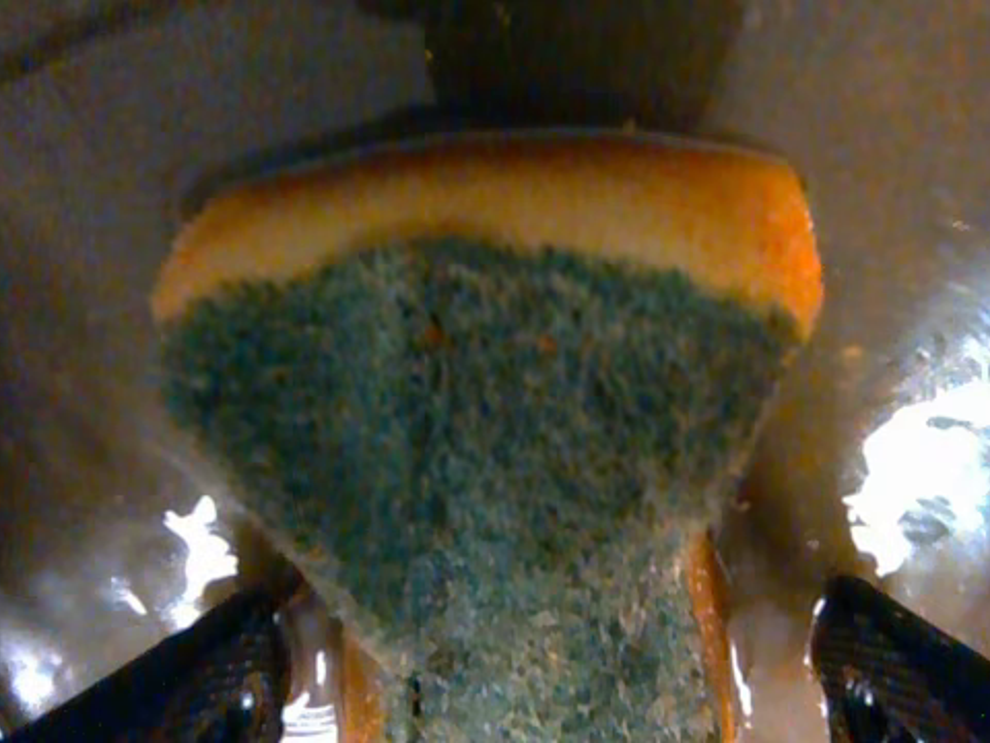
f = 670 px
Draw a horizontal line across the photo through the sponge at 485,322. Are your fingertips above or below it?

below

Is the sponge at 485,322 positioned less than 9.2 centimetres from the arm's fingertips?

yes

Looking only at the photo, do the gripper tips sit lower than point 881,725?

no

